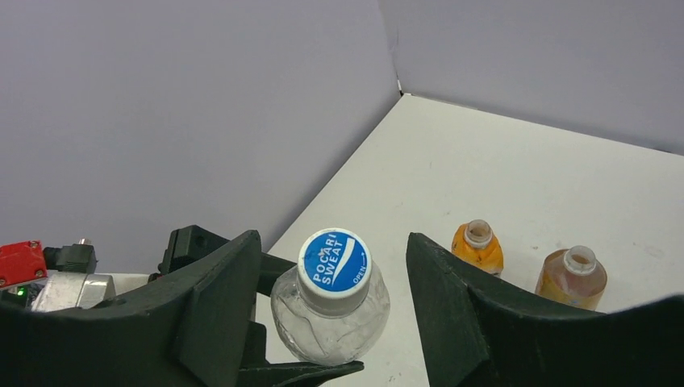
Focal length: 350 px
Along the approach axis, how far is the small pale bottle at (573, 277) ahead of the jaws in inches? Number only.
4
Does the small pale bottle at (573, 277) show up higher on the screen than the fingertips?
No.
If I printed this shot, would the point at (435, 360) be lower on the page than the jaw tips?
Yes.
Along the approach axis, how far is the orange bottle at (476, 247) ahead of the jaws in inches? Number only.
5
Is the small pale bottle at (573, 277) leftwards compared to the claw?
No.
